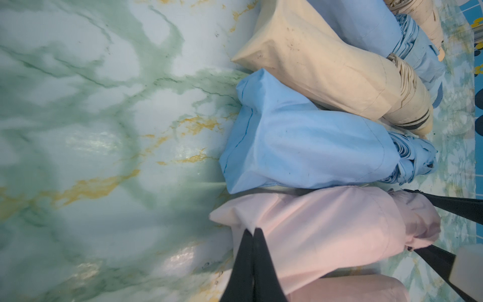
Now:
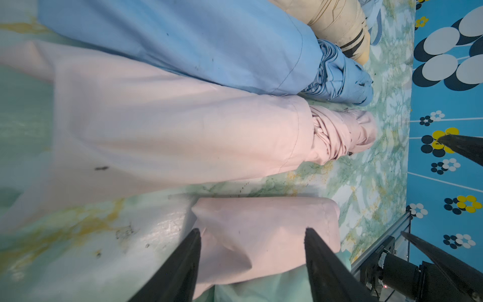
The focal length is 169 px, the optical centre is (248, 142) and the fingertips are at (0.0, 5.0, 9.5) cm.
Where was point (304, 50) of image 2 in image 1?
[385, 159]
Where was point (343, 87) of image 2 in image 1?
[413, 175]
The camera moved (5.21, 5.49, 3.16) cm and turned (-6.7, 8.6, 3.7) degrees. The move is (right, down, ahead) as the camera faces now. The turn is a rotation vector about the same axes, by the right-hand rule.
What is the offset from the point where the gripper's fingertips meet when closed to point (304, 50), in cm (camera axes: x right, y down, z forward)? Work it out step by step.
Match in image 1: (385, 159)
Lens distortion: small, but non-square pixels can throw off triangulation
Estimated depth ≈ 13.2 cm
Right of the camera ≈ 4.3 cm
Down from the camera ≈ -6.7 cm
Offset = (right, down, depth) − fingertips = (4.3, -6.7, 13.2) − (0.0, 5.0, 9.5) = (4.3, -11.7, 3.7) cm
Between the fingers? no
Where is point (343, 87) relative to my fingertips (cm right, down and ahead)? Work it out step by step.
Match in image 1: (413, 175)
Lens distortion: small, but non-square pixels can throw off triangulation
Estimated depth ≈ 19.4 cm
Right of the camera ≈ 10.8 cm
Down from the camera ≈ -5.8 cm
Offset = (right, down, depth) − fingertips = (10.8, -5.8, 19.4) − (0.0, 5.0, 9.5) = (10.8, -10.8, 9.9) cm
Between the fingers? no
